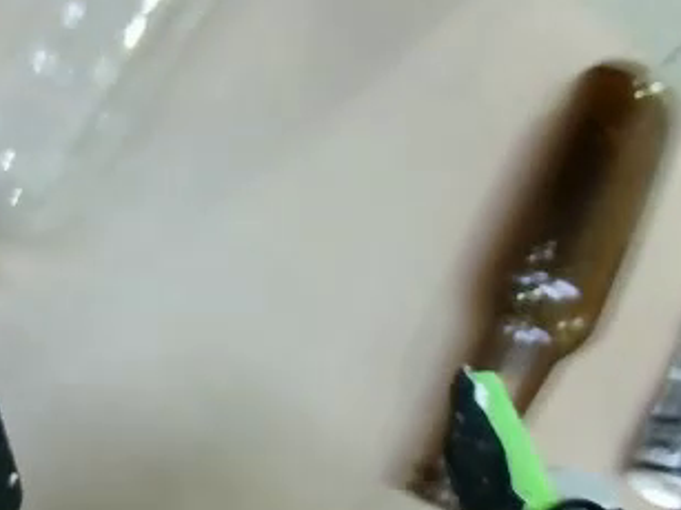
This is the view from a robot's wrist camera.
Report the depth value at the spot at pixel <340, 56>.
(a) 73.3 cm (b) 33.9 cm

(b) 33.9 cm

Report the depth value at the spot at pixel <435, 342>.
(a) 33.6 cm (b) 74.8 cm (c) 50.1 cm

(a) 33.6 cm

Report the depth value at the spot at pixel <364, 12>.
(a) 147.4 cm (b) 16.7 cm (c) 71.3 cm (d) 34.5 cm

(d) 34.5 cm

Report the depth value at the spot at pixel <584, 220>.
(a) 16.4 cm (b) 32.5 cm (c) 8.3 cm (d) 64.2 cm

(b) 32.5 cm

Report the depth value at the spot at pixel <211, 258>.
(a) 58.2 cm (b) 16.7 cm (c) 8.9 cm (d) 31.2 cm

(d) 31.2 cm

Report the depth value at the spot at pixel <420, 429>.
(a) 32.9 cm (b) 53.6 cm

(a) 32.9 cm

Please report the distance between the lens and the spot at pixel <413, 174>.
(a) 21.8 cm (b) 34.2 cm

(b) 34.2 cm

